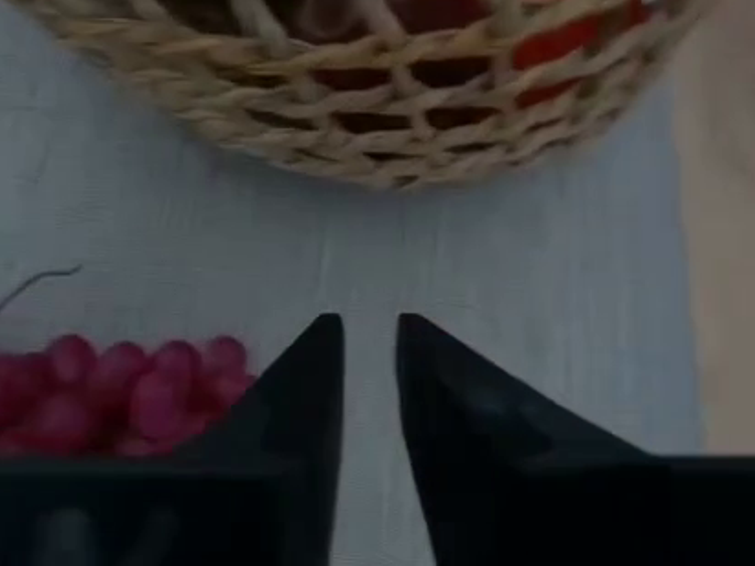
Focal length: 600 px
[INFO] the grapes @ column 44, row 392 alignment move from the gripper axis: left 97 mm, then down 51 mm
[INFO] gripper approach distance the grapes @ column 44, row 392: 59 mm
